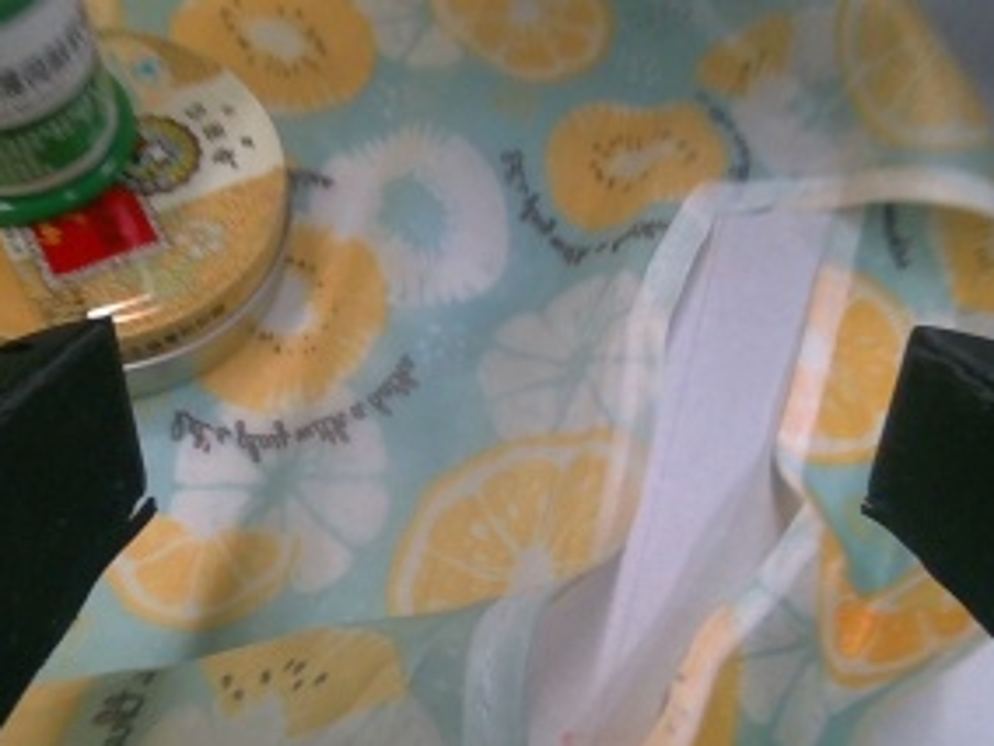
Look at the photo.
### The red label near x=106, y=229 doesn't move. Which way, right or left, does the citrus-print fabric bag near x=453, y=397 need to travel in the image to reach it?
left

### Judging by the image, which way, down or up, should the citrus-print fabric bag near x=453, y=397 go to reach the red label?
up

